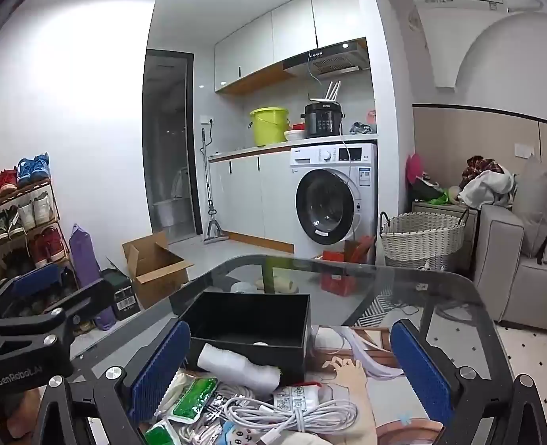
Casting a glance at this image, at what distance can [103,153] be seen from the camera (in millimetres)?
1225

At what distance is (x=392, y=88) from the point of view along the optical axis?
1.113m

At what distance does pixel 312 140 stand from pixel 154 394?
164.7 centimetres

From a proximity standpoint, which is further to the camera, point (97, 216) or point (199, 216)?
point (199, 216)

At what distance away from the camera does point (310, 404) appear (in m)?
0.195

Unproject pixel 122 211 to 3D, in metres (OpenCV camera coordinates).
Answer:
(-0.980, -0.098, 1.364)

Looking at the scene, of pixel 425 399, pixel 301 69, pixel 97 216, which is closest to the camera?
pixel 425 399

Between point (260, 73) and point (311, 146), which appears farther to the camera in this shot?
point (260, 73)

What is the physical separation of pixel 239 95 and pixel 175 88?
0.795m

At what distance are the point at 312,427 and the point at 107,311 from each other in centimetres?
131.7

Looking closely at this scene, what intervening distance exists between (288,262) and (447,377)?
652 millimetres

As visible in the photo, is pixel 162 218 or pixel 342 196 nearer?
pixel 342 196

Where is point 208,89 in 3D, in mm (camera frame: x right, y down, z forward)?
(-733, -1507, 2375)

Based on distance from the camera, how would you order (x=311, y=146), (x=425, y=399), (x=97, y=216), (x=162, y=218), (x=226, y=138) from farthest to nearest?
1. (x=226, y=138)
2. (x=162, y=218)
3. (x=311, y=146)
4. (x=97, y=216)
5. (x=425, y=399)

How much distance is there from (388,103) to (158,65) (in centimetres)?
223.9

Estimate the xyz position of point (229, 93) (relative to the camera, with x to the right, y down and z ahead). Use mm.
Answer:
(-526, -1511, 2538)

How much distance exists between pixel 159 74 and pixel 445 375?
2824mm

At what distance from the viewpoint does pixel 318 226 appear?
156.5cm

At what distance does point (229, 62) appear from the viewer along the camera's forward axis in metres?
2.197

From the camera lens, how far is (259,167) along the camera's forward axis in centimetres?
200.3

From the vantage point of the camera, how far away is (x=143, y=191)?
4.799ft

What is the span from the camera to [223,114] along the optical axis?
2.550 meters

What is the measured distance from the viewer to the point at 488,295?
755mm
